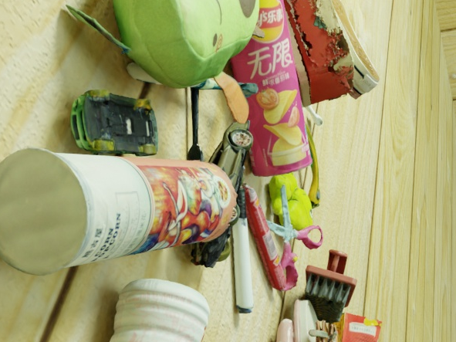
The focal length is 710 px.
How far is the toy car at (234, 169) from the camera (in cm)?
65.7
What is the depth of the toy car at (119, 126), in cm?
50.8
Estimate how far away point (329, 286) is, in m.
0.88
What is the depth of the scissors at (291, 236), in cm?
84.6
